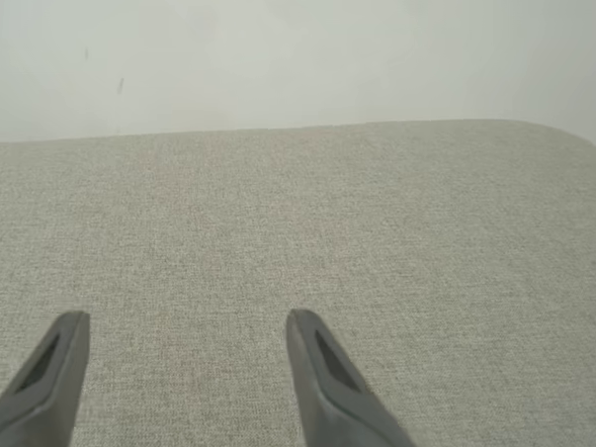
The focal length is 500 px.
From the lens, the spot at (386, 148) is about 405 millimetres away.
The actual distance between the spot at (27, 37) and the spot at (14, 346) is close to 418 millimetres.
The spot at (27, 37) has a depth from the camera of 491 millimetres.
The scene depth at the spot at (465, 194) is 344 millimetres.
Looking through the camera, the spot at (165, 76) is about 542 millimetres away.
The spot at (518, 75) appears at a camera distance of 623 millimetres.
The distance between the camera and the spot at (549, 159) comes out to 417 millimetres.
Measured from the camera, the spot at (14, 346) is 194 millimetres away.
